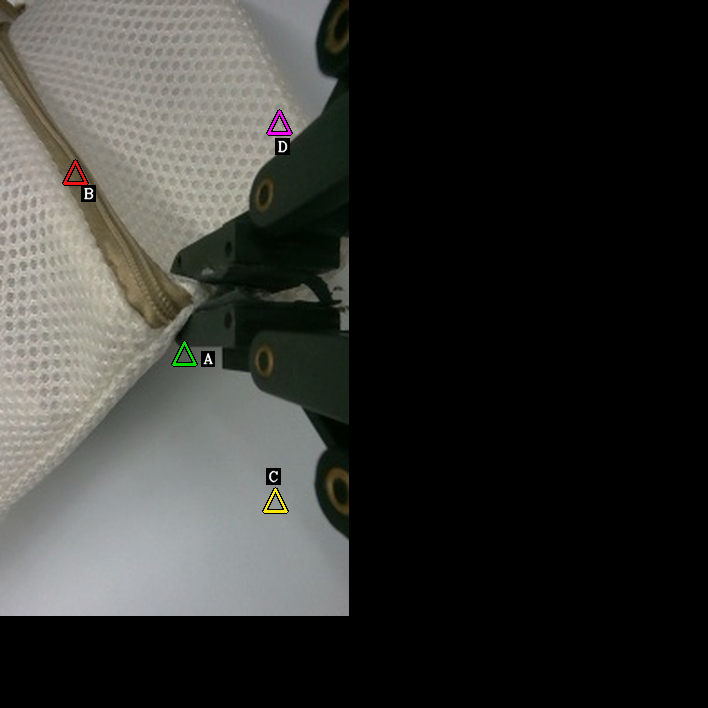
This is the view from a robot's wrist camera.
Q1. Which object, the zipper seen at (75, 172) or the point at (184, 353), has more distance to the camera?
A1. The point at (184, 353)

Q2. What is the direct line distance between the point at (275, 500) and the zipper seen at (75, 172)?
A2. 128 mm

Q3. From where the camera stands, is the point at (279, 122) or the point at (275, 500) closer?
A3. The point at (279, 122)

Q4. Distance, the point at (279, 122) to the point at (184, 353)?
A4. 102 mm

